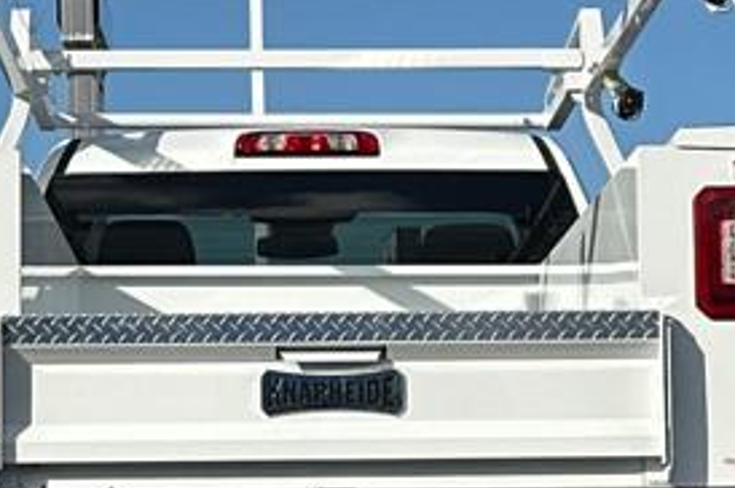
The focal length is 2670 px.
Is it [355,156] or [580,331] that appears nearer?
[580,331]

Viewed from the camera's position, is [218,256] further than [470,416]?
Yes

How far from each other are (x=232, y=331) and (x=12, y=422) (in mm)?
548

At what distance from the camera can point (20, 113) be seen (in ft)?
31.6

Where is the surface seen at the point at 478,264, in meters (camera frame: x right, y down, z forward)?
(0.36, 0.06, 8.56)

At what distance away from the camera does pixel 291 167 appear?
8.56 meters

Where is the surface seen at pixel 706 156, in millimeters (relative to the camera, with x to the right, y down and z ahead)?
(795, -204, 6292)

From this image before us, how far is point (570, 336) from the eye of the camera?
20.2 feet

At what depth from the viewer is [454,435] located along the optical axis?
6.16 meters

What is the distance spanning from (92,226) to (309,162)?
749 mm

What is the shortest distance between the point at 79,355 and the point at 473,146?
2.89 metres

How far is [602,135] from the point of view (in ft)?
31.4

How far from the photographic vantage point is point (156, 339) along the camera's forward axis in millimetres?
6147

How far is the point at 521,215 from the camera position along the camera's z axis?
889cm

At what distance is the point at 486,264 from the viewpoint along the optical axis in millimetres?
8621

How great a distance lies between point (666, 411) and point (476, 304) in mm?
1703

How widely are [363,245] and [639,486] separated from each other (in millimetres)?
2823

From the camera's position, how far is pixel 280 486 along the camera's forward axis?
613cm

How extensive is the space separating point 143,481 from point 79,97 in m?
5.45

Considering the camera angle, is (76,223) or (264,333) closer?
(264,333)

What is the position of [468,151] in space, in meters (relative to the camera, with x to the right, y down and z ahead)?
(0.33, -0.30, 8.76)
